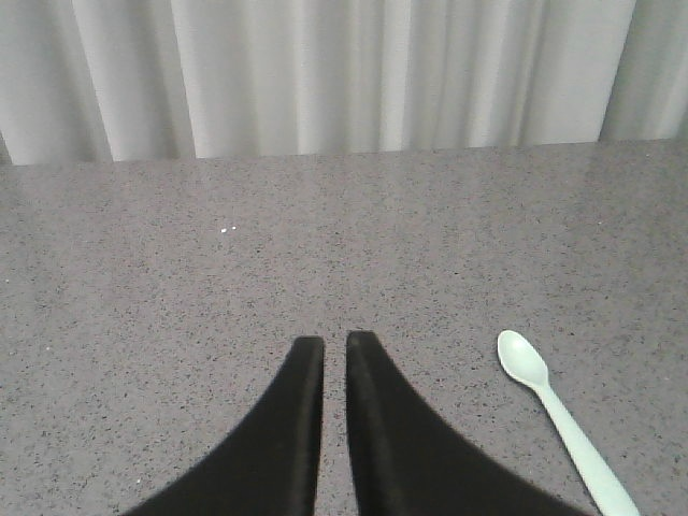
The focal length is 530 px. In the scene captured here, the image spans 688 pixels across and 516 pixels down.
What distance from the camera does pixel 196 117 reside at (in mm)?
712

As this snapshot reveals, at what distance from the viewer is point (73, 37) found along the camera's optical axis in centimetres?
70.1

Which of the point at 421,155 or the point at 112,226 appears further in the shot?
the point at 421,155

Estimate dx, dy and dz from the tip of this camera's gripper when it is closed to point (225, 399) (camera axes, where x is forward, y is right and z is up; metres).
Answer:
(0.289, -0.083, -0.095)

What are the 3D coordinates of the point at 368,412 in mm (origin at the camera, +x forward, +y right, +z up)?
(85, 6, -28)

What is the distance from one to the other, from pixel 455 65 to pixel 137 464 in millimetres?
614

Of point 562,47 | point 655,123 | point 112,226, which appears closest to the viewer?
point 112,226

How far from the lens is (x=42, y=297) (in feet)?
1.68

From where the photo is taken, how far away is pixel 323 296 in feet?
1.65

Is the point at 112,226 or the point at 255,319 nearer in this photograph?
the point at 255,319

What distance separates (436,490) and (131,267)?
1.743 ft

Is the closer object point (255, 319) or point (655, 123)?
point (255, 319)

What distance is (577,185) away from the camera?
2.170 ft

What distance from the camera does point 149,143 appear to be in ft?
2.50

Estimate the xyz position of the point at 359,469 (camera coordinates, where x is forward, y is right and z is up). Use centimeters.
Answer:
(9.1, 0.5, -4.0)

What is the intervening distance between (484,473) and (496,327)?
0.42m

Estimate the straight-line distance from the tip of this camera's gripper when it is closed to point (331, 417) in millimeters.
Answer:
293

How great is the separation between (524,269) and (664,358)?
5.53 inches

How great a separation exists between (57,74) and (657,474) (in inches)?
30.99

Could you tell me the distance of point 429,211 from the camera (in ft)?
2.04

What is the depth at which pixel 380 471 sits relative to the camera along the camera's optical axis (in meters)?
0.07

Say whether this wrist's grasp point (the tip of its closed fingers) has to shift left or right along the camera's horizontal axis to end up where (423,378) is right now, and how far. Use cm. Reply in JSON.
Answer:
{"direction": "right", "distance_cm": 7.1}

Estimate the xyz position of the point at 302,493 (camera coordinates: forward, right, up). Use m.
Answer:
(0.063, -0.004, -0.030)

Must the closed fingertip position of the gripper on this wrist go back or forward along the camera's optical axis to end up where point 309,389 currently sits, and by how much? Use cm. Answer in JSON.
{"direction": "back", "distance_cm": 2.9}

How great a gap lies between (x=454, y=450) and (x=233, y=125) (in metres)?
0.72

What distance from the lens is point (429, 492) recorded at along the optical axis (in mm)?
63

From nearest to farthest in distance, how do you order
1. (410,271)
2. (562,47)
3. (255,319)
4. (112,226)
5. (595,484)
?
1. (595,484)
2. (255,319)
3. (410,271)
4. (112,226)
5. (562,47)
